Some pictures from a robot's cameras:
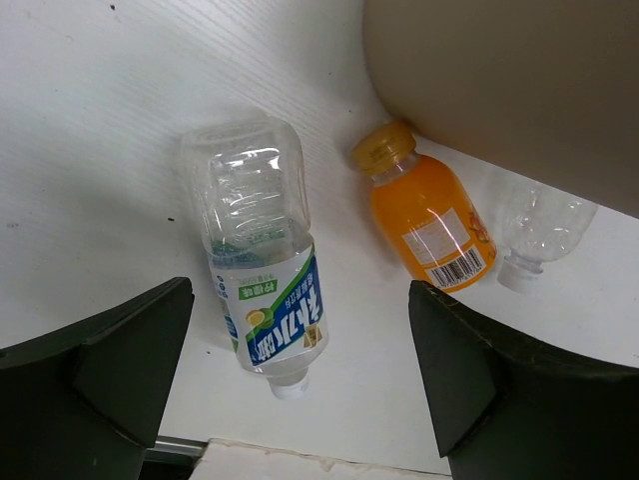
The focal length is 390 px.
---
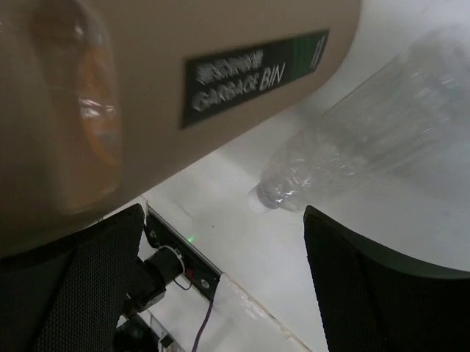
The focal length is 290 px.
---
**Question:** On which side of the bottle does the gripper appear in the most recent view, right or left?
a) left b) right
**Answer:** a) left

